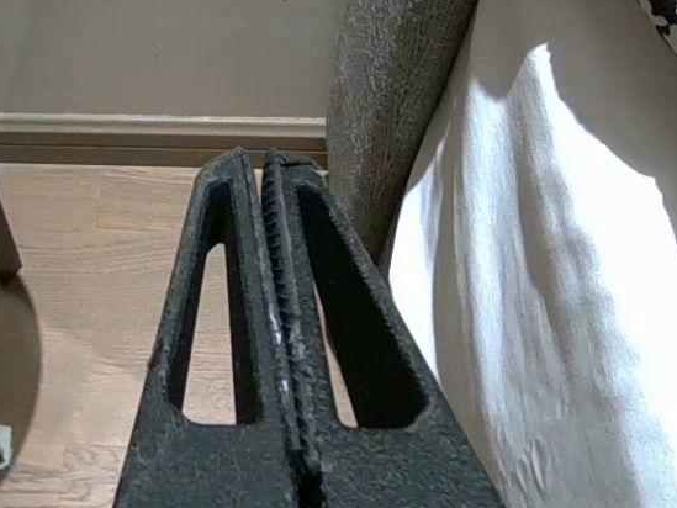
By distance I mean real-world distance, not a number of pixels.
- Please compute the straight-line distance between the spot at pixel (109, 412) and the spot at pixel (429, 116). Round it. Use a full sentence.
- From the spot at pixel (109, 412) to the spot at pixel (429, 116) it is 64 cm.
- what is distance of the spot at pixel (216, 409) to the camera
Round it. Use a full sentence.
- The range from the camera to the spot at pixel (216, 409) is 82 cm.
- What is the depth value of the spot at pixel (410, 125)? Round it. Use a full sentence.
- From the lens, the spot at pixel (410, 125) is about 45 cm away.
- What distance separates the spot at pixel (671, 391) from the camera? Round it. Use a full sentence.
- The distance between the lens and the spot at pixel (671, 391) is 29 cm.
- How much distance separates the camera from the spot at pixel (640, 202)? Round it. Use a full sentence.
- The depth at the spot at pixel (640, 202) is 30 cm.
